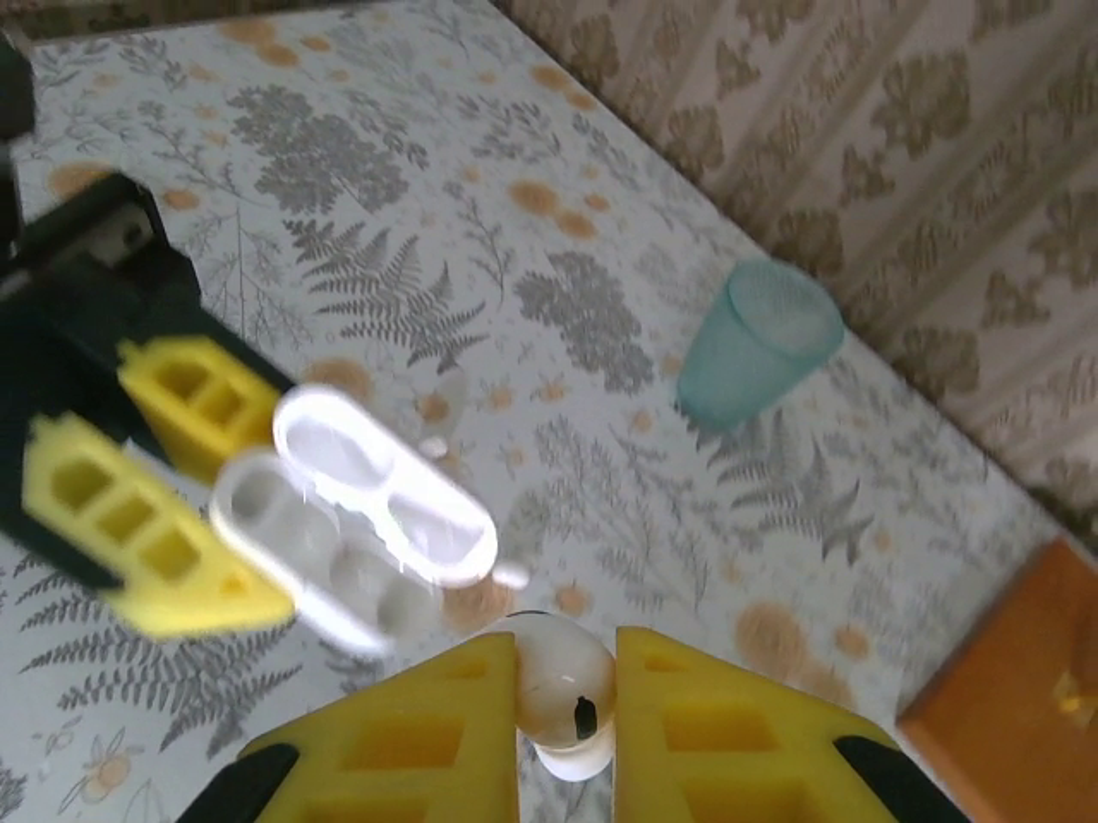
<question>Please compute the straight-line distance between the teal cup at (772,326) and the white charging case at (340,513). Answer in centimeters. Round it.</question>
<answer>That's roughly 32cm.</answer>
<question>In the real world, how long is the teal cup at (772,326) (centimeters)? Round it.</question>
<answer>Probably 11cm.</answer>
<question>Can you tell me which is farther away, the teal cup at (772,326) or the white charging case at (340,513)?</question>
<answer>the teal cup</answer>
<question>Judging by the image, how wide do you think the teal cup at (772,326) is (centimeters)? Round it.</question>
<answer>roughly 7cm</answer>
